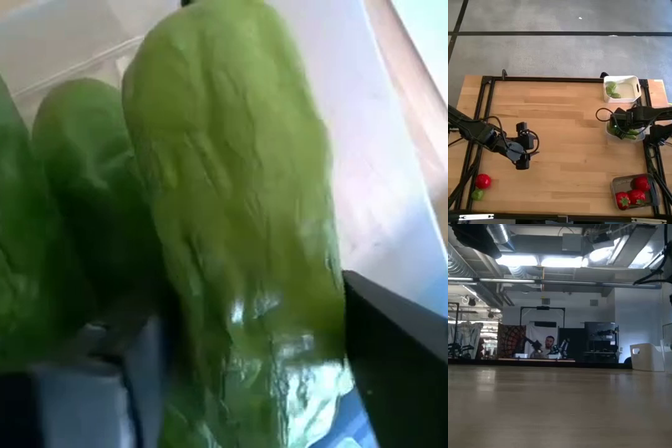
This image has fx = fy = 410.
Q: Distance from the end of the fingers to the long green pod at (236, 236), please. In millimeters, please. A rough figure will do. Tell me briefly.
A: Roughly 33 millimeters.
